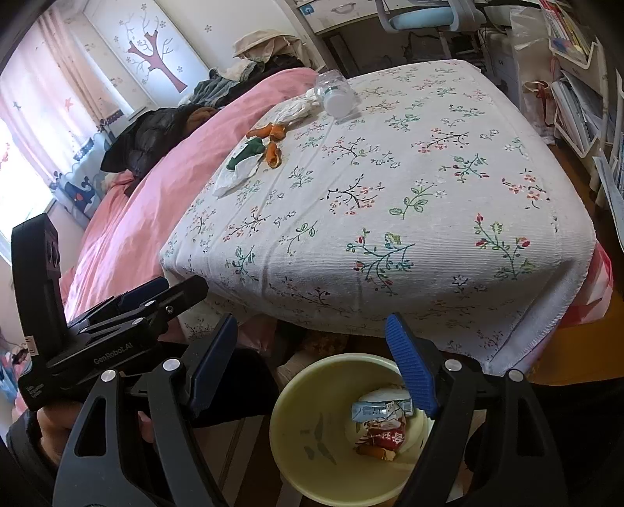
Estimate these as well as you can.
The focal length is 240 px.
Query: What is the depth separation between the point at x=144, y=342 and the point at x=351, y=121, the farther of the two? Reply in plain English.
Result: 202 mm more distance.
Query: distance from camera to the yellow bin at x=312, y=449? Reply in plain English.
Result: 305 mm.
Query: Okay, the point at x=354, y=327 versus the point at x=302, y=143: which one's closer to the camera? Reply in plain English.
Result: The nearer one is the point at x=354, y=327.
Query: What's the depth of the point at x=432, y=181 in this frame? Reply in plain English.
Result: It's about 166 mm away.
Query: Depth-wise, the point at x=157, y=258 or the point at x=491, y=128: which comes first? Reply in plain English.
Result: The point at x=491, y=128, it seems.
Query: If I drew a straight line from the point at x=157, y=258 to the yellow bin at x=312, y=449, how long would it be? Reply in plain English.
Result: Roughly 412 mm in a straight line.
